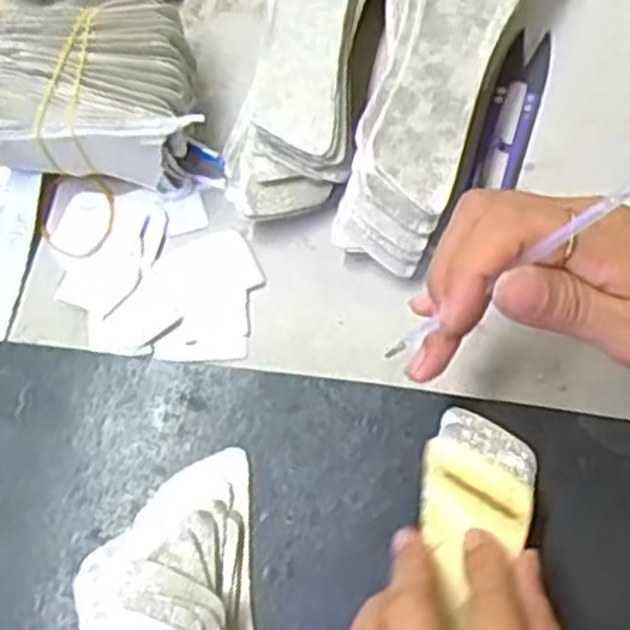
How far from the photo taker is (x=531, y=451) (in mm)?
362

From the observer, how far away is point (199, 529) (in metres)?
0.359

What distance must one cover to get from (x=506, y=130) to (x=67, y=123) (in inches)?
7.93

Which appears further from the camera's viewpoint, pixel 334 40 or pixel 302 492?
pixel 334 40

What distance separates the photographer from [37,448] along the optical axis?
38.9 cm

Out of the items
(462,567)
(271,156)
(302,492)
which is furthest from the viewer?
(271,156)

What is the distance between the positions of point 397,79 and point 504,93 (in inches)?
2.52

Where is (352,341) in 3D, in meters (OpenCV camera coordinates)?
(0.017, 0.012, 0.405)

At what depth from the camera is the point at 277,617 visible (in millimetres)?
360

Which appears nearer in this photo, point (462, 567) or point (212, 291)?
point (462, 567)

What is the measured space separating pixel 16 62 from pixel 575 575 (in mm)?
324

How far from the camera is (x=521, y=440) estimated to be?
14.31 inches

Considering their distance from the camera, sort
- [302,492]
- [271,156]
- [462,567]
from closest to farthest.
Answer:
[462,567] → [302,492] → [271,156]

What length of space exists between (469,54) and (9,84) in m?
0.204

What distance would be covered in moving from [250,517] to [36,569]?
93 mm

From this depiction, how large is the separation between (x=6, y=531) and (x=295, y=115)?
219mm

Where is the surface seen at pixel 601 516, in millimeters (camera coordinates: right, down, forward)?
(118, 83, 358)

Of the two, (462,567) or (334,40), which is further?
(334,40)

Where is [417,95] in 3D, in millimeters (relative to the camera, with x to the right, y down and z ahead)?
(45, -96, 392)

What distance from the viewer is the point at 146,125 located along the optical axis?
0.386 metres

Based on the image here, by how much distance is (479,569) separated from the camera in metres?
0.317

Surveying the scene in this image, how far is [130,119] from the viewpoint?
0.386 meters

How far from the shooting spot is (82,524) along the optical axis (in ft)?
1.238
